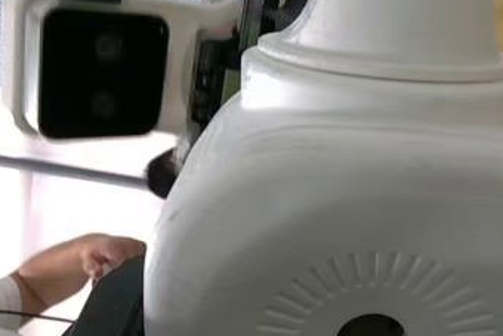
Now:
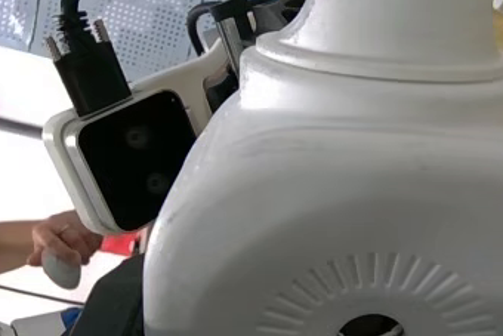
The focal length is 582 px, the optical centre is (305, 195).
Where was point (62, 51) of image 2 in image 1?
moved
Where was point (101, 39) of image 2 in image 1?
moved
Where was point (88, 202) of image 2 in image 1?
moved
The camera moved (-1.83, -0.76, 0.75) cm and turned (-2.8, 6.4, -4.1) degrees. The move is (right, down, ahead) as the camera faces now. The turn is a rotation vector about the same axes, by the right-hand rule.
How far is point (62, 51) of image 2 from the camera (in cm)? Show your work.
In image 1: it moved, so can't triangulate
Estimated depth ≈ 19.7 cm
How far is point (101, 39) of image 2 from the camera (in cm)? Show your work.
In image 1: it moved, so can't triangulate
Estimated depth ≈ 20.0 cm
